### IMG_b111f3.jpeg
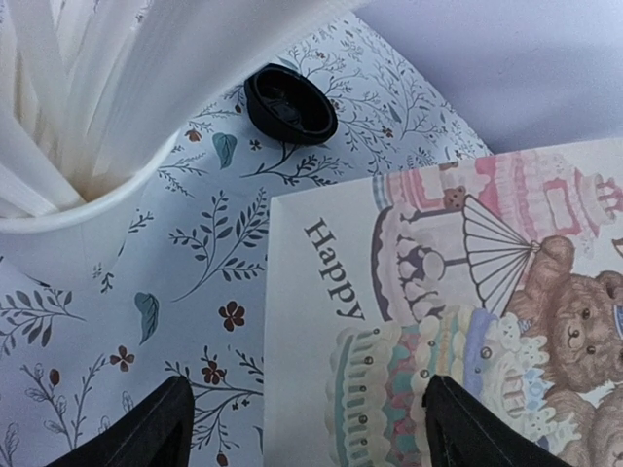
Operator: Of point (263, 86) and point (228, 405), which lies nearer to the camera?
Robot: point (228, 405)
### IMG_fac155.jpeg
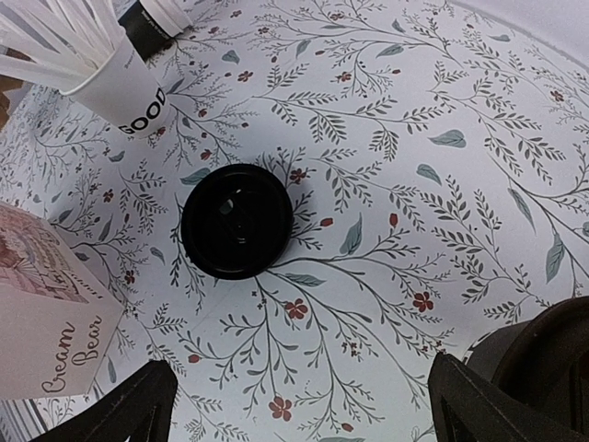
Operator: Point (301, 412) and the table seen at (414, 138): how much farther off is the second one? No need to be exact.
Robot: 5 cm
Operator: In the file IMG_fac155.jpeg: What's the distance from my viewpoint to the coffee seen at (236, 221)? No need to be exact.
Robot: 25 cm
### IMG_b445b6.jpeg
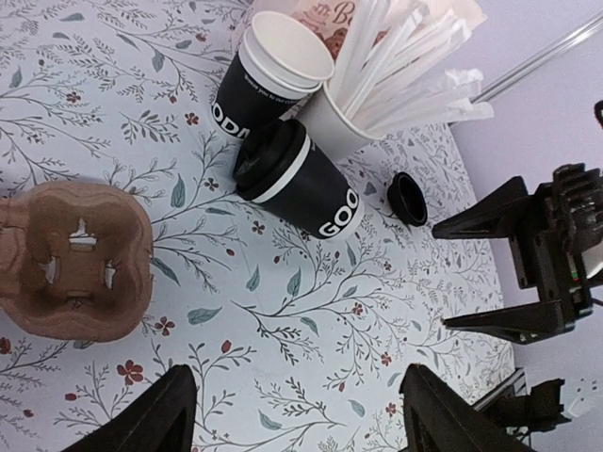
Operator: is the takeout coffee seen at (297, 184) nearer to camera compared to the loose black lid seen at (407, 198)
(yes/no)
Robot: yes
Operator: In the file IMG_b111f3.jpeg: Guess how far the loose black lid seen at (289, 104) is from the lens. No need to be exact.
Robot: 29 cm
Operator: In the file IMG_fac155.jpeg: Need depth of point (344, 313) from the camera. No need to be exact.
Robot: 21 cm
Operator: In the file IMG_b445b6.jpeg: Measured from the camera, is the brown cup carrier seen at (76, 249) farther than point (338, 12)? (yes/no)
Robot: no
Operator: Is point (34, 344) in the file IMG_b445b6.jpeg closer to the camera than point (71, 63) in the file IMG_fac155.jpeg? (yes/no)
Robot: yes
